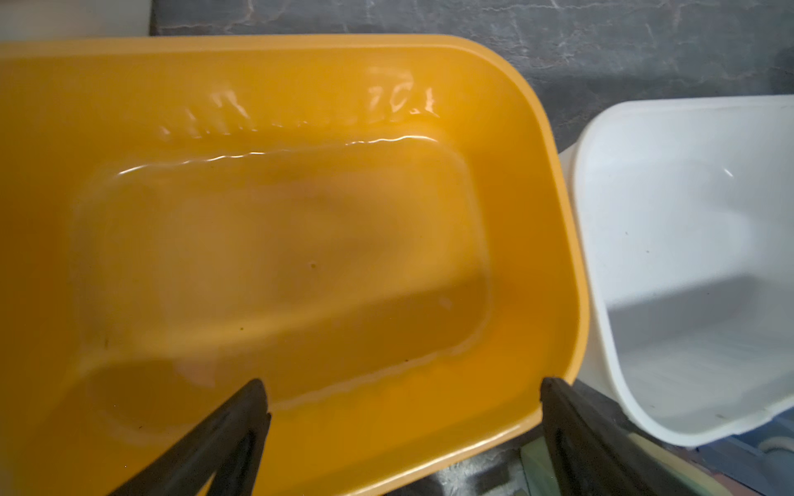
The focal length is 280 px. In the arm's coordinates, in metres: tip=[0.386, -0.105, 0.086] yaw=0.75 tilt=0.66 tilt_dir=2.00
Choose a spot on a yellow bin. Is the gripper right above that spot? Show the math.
Yellow bin: at (290, 211)
Going straight down, the gripper lands at: (372, 351)
Offset right in the picture ≈ -0.048 m
Offset up in the picture ≈ 0.076 m
Picture right, in the arm's axes = (cos(yaw), sin(yaw)) = (cos(0.75), sin(0.75)) = (0.732, 0.682)
Picture up, in the arm's axes = (-sin(yaw), cos(yaw)) = (-0.682, 0.732)
Move = offset right * picture right + offset up * picture up = -0.048 * (0.732, 0.682) + 0.076 * (-0.682, 0.732) = (-0.087, 0.023) m
New position = tip + move = (0.386, -0.105) + (-0.087, 0.023) = (0.299, -0.082) m
Distance to move = sqrt((-0.087)^2 + 0.023^2) = 0.090 m
Lined up (within 0.02 m)? 0.090 >= 0.02, so no
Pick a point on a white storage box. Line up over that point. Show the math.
White storage box: at (679, 174)
Going straight down, the gripper lands at: (372, 351)
Offset right in the picture ≈ 0.262 m
Offset up in the picture ≈ 0.121 m
Picture right, in the arm's axes = (cos(yaw), sin(yaw)) = (cos(0.75), sin(0.75)) = (0.732, 0.682)
Picture up, in the arm's axes = (-sin(yaw), cos(yaw)) = (-0.682, 0.732)
Move = offset right * picture right + offset up * picture up = 0.262 * (0.732, 0.682) + 0.121 * (-0.682, 0.732) = (0.109, 0.267) m
New position = tip + move = (0.386, -0.105) + (0.109, 0.267) = (0.495, 0.162) m
Distance to move = sqrt(0.109^2 + 0.267^2) = 0.288 m
Already lined up (within 0.02 m)? 0.288 >= 0.02, so no
